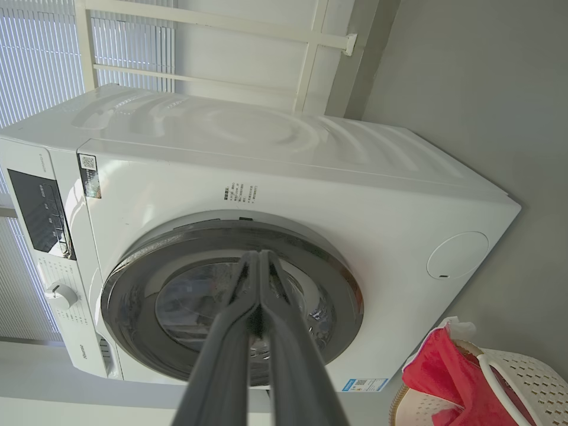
Q: Camera-to-spot at pixel (468, 145) range in centimeters? A rough figure will do.
A: The z-distance from the camera to the spot at pixel (468, 145) is 61 centimeters.
Q: Compute the depth of the spot at pixel (423, 94) in camera coordinates. Measure in centimeters. A rough figure will do.
A: The camera depth at the spot at pixel (423, 94) is 77 centimeters.
Q: What's the camera's distance to the spot at pixel (407, 216) in centimeters? A rough figure will do.
A: The camera's distance to the spot at pixel (407, 216) comes out to 46 centimeters.
Q: closer one? the spot at pixel (249, 65) / the spot at pixel (74, 252)
A: Of the spot at pixel (74, 252) and the spot at pixel (249, 65), the one nearer the lens is the spot at pixel (74, 252).
Q: What is the distance between the spot at pixel (410, 235) and the spot at pixel (74, 252), measured point to point in centimeters? A rough figure will do.
A: distance from the spot at pixel (410, 235) to the spot at pixel (74, 252) is roughly 55 centimeters
Q: Which one's further back, the spot at pixel (242, 79) or the spot at pixel (410, 235)?
A: Of the two, the spot at pixel (242, 79) and the spot at pixel (410, 235), the farther is the spot at pixel (242, 79).
